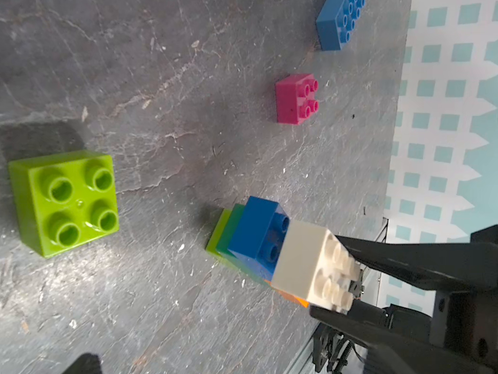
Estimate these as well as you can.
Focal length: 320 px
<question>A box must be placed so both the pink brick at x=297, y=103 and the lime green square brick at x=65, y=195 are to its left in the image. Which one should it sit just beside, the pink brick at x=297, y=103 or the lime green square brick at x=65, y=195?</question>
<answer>The pink brick</answer>
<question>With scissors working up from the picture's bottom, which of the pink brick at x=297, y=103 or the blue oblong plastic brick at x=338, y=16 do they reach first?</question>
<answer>The pink brick</answer>
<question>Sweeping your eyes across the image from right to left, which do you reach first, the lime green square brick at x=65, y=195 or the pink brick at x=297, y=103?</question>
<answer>The pink brick</answer>
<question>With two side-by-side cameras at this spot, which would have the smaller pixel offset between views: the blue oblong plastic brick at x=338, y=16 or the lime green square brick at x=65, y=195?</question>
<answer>The blue oblong plastic brick</answer>
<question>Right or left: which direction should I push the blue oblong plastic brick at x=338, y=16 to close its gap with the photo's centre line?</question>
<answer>Left</answer>
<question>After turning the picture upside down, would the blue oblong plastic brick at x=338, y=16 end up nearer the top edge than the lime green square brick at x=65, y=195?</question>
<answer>No</answer>
